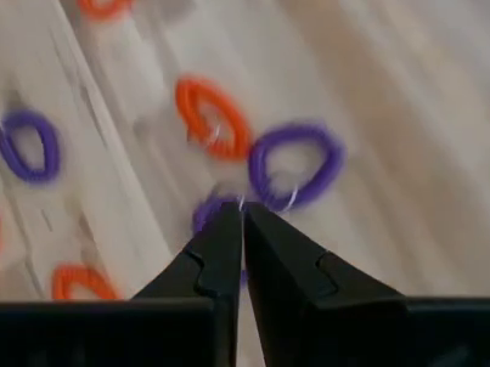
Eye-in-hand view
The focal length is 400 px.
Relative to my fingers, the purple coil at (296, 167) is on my right.
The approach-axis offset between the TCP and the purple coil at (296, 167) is 11.6 cm.
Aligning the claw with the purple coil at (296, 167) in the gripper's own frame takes 4.1 cm to the right and 3.4 cm down.
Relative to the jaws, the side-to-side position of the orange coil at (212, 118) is 0.8 cm to the left.
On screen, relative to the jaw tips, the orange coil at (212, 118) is higher.
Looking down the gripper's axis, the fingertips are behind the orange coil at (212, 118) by 14.3 cm.
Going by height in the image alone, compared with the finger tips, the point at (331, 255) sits lower.
